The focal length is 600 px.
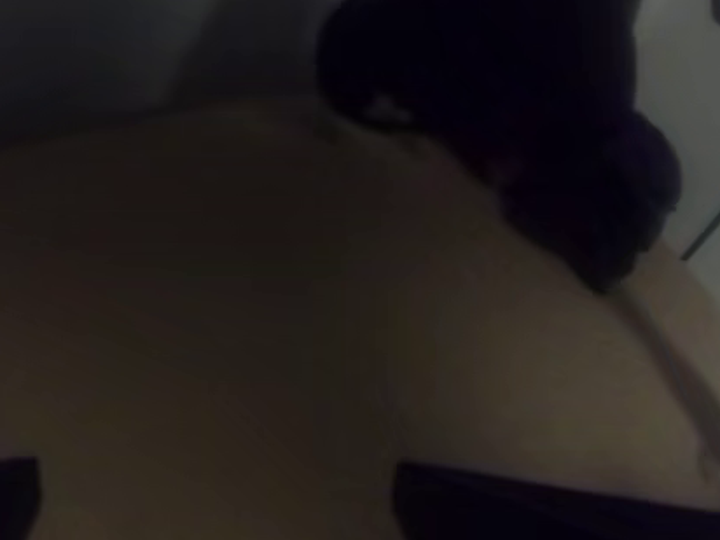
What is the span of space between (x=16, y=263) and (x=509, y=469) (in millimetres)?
368

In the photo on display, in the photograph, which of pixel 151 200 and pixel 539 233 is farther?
pixel 539 233

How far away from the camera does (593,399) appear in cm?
49.5

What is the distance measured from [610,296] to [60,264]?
1.774 ft

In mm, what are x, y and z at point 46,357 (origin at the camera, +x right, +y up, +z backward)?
(-182, -50, -316)

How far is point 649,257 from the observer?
0.739 m

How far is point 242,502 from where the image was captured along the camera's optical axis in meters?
0.310

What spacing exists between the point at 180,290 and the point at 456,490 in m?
0.333

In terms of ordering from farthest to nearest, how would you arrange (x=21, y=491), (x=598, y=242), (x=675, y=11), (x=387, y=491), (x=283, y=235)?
(x=675, y=11) > (x=598, y=242) > (x=283, y=235) > (x=387, y=491) > (x=21, y=491)

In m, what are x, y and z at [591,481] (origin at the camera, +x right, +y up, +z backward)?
(0.189, -0.157, -0.430)

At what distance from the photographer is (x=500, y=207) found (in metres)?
0.642

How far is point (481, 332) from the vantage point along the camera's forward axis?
0.488 m

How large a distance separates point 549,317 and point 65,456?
1.410 feet

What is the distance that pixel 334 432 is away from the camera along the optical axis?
36.6 cm

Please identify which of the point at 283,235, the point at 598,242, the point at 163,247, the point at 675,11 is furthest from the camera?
the point at 675,11

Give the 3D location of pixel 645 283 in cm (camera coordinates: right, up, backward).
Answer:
(35.5, -1.0, -68.4)

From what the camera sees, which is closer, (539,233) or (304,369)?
(304,369)

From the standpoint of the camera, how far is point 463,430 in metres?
0.411

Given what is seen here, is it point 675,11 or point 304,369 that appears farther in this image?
point 675,11

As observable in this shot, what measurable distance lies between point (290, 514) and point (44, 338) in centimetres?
18.1

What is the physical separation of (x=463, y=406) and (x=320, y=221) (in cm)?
19.1

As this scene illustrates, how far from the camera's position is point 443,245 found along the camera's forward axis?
1.797 ft

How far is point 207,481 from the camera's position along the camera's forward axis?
309 mm
